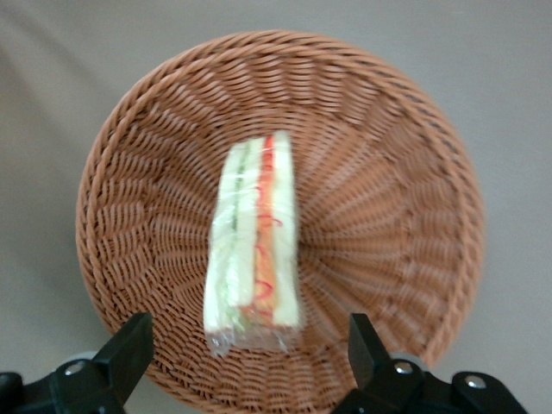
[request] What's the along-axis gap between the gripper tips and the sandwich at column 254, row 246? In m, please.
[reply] About 0.028 m
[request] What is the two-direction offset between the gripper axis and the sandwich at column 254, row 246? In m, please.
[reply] Left: 0.001 m and up: 0.029 m
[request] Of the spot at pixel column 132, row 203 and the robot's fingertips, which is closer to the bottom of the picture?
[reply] The robot's fingertips
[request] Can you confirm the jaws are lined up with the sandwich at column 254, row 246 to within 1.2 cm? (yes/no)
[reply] No
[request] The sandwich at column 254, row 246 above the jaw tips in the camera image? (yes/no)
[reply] Yes
